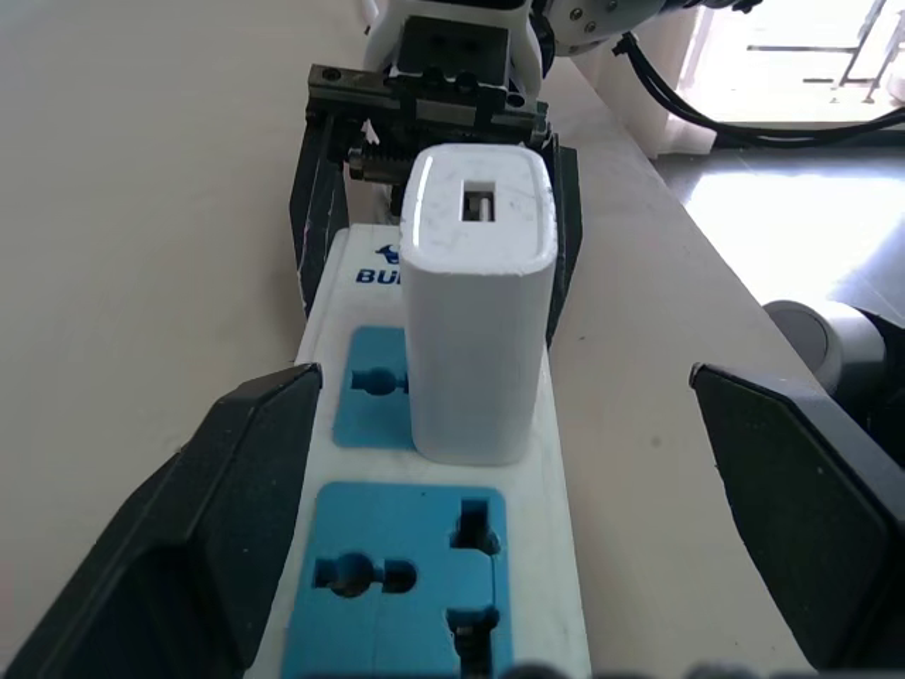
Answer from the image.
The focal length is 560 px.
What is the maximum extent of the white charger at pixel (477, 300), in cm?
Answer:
6cm.
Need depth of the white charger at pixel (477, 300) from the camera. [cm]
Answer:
9cm.
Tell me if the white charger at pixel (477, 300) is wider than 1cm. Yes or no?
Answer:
Yes.
